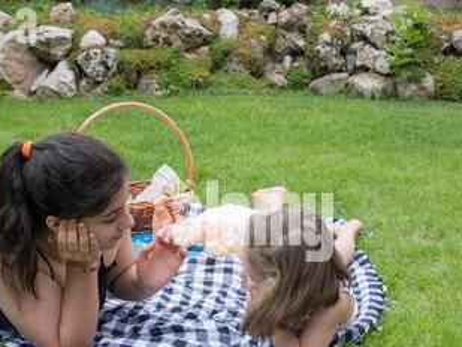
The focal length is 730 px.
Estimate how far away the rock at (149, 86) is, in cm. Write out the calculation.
Endpoints: (137, 88), (163, 88)
Real size ≈ 27.0 cm
Size in the image = 163 − 137 = 26 px
Distance = focal length × real size / size in the image = 730 × 27.0 / 26 = 758.1 cm
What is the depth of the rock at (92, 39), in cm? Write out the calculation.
Endpoints: (79, 44), (106, 40)
Real size ≈ 29.0 cm
Size in the image = √((106 − 79)² + (44 − 40)²) = 27 px
Distance = focal length × real size / size in the image = 730 × 29.0 / 27 = 784.1 cm
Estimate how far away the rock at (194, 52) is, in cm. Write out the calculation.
Endpoints: (183, 55), (210, 48)
Real size ≈ 30.8 cm
Size in the image = √((210 − 183)² + (55 − 48)²) = 28 px
Distance = focal length × real size / size in the image = 730 × 30.8 / 28 = 803.0 cm
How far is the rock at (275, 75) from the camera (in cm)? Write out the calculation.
Endpoints: (275, 63), (275, 87)
Real size ≈ 27.2 cm
Size in the image = 87 − 63 = 24 px
Distance = focal length × real size / size in the image = 730 × 27.2 / 24 = 827.3 cm
